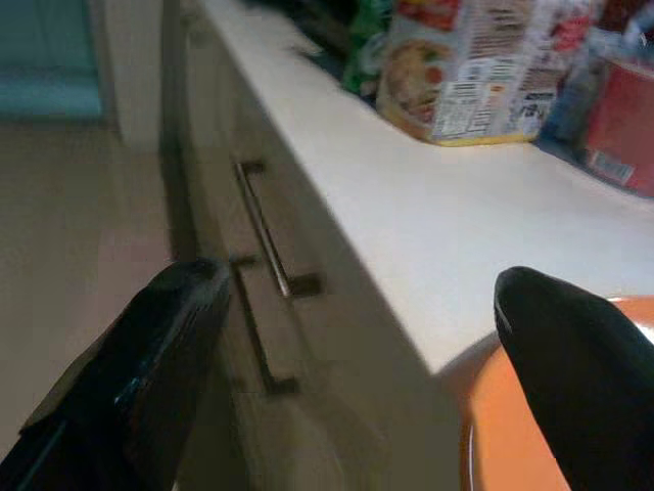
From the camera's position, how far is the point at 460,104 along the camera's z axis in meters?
0.317

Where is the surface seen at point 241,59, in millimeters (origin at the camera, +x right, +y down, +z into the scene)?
(-94, -191, 426)

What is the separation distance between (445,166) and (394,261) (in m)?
0.133

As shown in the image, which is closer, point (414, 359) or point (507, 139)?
point (414, 359)

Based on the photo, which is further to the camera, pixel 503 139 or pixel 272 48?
pixel 272 48

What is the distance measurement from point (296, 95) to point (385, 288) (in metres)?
0.242

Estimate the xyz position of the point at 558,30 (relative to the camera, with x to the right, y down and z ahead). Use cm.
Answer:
(17.0, -16.1, 31.1)

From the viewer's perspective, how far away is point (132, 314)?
71 millimetres

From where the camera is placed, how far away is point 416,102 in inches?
12.84

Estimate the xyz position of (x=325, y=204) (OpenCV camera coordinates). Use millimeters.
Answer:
(-4, -23, 238)

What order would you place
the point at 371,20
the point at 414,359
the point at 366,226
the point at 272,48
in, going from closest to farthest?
the point at 414,359, the point at 366,226, the point at 371,20, the point at 272,48

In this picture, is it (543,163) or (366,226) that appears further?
(543,163)

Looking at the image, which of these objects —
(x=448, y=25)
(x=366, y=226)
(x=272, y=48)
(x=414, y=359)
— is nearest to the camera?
(x=414, y=359)

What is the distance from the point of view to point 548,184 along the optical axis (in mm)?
317

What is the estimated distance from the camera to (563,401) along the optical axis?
7.4cm

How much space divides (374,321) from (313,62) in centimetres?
36.2

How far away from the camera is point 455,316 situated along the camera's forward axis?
18.3 centimetres

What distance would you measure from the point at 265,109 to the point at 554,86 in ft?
0.799

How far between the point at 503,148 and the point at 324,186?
193mm

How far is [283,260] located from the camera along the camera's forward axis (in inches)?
12.79

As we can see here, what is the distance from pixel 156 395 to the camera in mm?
63

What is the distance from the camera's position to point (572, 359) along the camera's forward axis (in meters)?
0.071

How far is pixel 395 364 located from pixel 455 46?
224 millimetres
